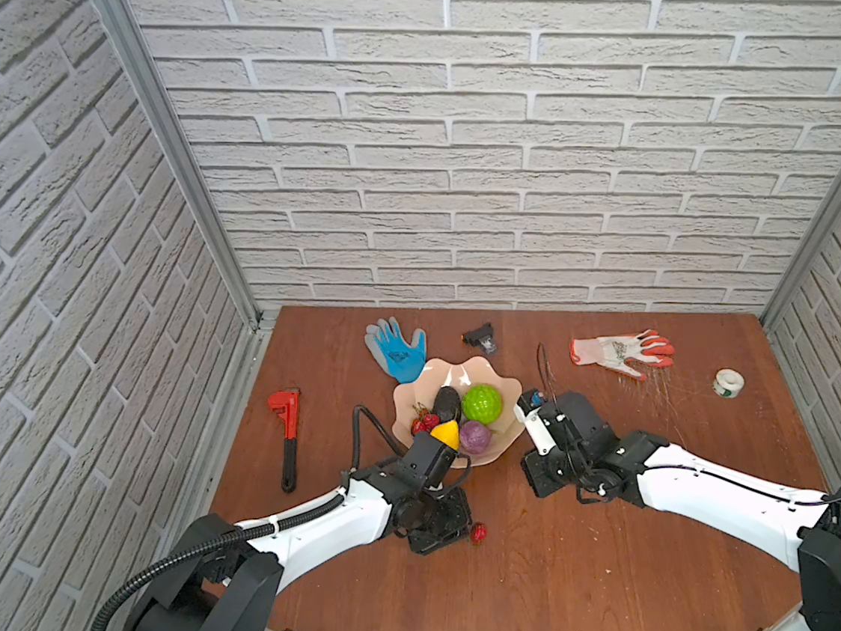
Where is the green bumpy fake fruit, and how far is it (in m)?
(482, 404), 0.994 m
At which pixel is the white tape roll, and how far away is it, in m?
(729, 382), 1.105 m
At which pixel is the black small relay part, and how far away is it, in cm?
(483, 337), 118.7 cm
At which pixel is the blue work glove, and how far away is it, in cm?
(402, 361), 114.4 cm
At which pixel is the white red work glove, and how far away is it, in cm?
(624, 353), 117.7 cm
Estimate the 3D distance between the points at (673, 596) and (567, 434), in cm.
38.0
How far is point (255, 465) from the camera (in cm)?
99.5
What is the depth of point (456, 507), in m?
0.793
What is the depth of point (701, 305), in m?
1.281
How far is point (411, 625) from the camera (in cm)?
82.3
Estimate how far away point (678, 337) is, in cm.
123.2
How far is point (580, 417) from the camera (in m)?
0.675
